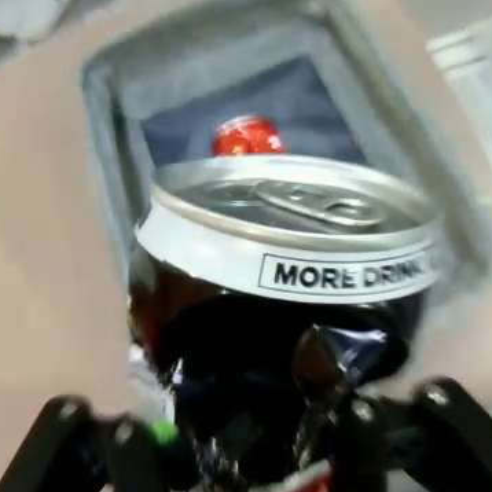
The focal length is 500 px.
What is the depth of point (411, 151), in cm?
34.6
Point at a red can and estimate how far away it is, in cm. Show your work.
Position in the image: (250, 135)
Opposite edges: (217, 137), (278, 134)
Size in pixels = √((278 − 217)² + (137 − 134)²) = 61 px
Real size ≈ 4.5 cm
Distance = focal length × real size ÷ size in pixels = 500 × 4.5 ÷ 61 = 36.9 cm
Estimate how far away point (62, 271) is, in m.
0.422
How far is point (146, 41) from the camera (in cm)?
39.0
